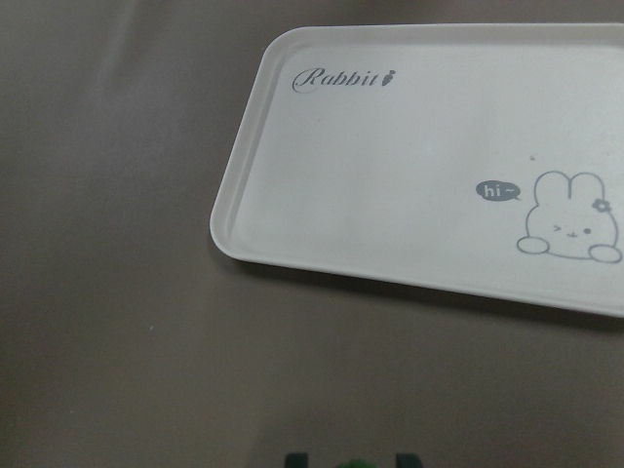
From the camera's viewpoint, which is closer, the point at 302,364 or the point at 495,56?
the point at 302,364

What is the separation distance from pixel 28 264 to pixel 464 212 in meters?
0.358

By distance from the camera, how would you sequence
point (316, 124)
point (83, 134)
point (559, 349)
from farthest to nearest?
point (83, 134), point (316, 124), point (559, 349)

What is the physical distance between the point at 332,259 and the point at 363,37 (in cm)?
20.2

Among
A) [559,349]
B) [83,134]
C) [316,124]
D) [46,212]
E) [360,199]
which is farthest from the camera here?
[83,134]

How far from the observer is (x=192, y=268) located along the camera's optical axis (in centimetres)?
34.6

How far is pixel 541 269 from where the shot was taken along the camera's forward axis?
0.935ft

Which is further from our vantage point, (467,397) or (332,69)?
(332,69)

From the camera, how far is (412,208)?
32.2 cm

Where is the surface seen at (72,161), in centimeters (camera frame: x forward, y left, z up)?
(42.1, 22.5, 6.6)

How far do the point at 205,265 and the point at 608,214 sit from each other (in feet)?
0.919

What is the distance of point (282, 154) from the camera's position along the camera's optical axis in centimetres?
36.7

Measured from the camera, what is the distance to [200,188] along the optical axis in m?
0.374

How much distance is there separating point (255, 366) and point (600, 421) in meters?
0.206

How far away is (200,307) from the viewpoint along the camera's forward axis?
0.332 meters

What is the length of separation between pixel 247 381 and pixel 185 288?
0.087 m

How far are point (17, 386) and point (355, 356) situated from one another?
260 mm

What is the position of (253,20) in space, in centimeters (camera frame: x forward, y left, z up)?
(43.6, 5.7, 20.5)

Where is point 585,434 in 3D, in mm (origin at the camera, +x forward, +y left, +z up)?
(247, -150, -111)

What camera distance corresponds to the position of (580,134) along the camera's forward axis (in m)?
0.314

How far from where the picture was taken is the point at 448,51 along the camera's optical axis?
1.205 feet

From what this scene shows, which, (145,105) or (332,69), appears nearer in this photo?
(332,69)

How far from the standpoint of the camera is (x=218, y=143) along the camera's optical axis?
0.388 meters
